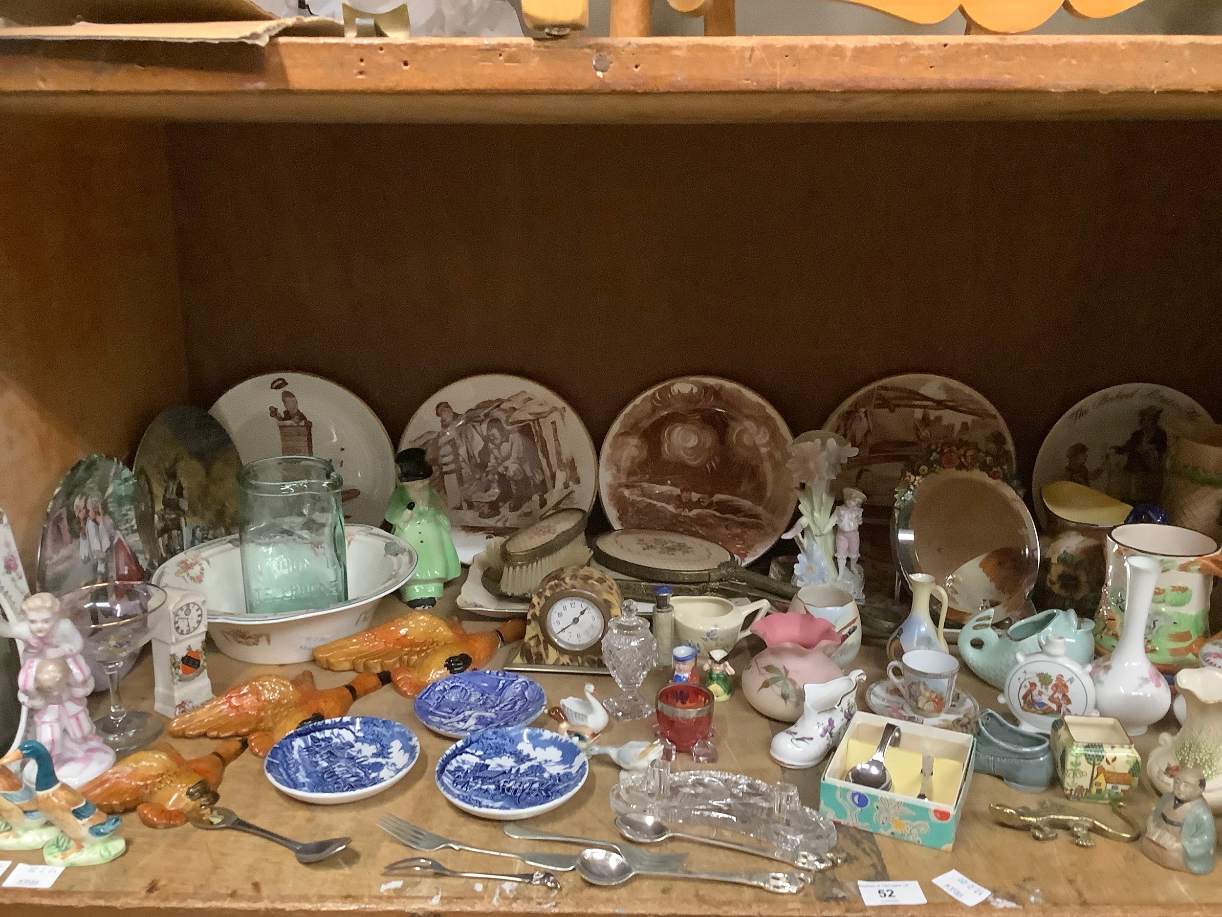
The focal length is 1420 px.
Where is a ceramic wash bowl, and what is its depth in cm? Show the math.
Position in the image: (292, 626)
Edges: (158, 585), (409, 575)
Span in the image = sqrt((409 - 158)**2 + (585 - 575)**2) = 251 px
Real span ~ 23.2 cm
Depth = focal length * real span / span in the image = 1420 * 23.2 / 251 = 131.3 cm
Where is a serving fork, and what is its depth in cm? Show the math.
Position in the image: (529, 860)
Edges: (378, 825), (681, 864)
Span in the image = sqrt((681 - 378)**2 + (864 - 825)**2) = 305 px
Real span ~ 22.5 cm
Depth = focal length * real span / span in the image = 1420 * 22.5 / 305 = 104.8 cm
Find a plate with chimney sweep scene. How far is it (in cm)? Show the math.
Position in the image: (501, 455)
Edges: (403, 431), (594, 482)
Span in the image = sqrt((594 - 403)**2 + (482 - 431)**2) = 198 px
Real span ~ 20.7 cm
Depth = focal length * real span / span in the image = 1420 * 20.7 / 198 = 148.5 cm
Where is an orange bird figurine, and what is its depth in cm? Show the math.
Position in the image: (270, 708)
Edges: (170, 730), (387, 683)
Span in the image = sqrt((387 - 170)**2 + (730 - 683)**2) = 222 px
Real span ~ 18.5 cm
Depth = focal length * real span / span in the image = 1420 * 18.5 / 222 = 118.3 cm
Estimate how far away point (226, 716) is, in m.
1.169
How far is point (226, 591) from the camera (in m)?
1.342
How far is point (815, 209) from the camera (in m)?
1.432
